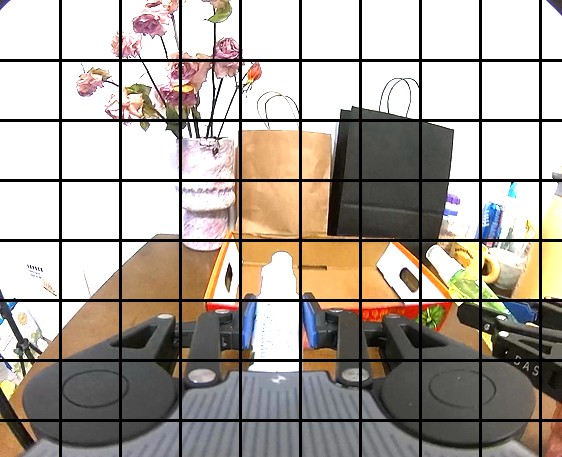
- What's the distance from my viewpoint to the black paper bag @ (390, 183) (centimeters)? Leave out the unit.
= 50.3
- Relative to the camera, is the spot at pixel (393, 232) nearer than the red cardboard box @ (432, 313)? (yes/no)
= No.
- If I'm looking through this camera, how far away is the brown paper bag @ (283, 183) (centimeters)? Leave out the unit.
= 55.3
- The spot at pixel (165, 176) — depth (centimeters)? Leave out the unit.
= 61.7
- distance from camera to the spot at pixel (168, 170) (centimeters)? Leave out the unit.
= 61.1
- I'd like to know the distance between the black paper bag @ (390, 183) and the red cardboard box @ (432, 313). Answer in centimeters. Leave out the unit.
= 29.5
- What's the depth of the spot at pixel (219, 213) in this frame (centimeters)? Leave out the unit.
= 55.0
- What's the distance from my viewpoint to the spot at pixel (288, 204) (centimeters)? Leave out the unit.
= 56.2
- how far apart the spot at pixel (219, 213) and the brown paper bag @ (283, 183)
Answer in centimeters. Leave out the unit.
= 15.1
